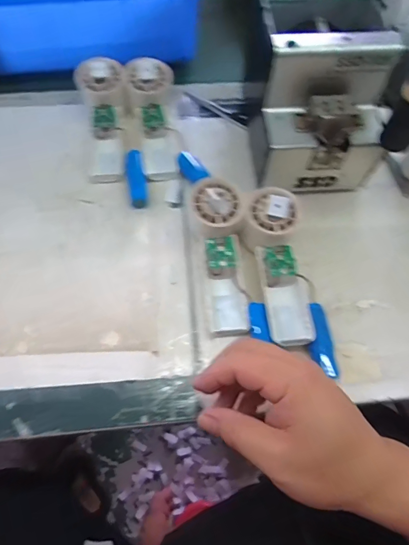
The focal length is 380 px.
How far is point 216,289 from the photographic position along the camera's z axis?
38.9 cm

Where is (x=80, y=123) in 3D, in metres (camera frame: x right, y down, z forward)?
(-0.161, -0.194, 0.487)

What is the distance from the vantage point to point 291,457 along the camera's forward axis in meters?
0.239

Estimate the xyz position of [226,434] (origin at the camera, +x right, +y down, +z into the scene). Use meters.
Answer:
(0.015, 0.112, 0.264)

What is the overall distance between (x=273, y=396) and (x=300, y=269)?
0.672ft

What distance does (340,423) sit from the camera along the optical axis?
237 mm

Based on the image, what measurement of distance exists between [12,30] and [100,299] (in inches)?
14.49

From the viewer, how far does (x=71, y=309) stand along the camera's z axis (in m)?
0.392

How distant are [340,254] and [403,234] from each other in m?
0.075

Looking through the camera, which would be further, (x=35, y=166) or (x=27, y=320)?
(x=35, y=166)

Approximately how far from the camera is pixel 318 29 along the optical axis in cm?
38.8

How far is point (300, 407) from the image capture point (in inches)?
9.51

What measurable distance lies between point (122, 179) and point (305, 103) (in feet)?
0.722

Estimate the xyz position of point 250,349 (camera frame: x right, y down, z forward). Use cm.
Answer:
(3.3, 5.6, 27.7)

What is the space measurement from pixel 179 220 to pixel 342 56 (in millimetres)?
228

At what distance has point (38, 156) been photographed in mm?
470

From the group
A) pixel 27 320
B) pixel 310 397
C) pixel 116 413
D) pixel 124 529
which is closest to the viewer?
pixel 310 397

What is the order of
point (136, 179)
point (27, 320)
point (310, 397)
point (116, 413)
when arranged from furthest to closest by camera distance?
point (136, 179) > point (27, 320) > point (116, 413) > point (310, 397)

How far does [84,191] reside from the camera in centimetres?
44.8

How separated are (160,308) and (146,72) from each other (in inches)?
11.59

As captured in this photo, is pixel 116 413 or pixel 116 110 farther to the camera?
pixel 116 110

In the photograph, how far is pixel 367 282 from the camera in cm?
40.9

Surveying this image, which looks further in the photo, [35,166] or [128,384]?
[35,166]
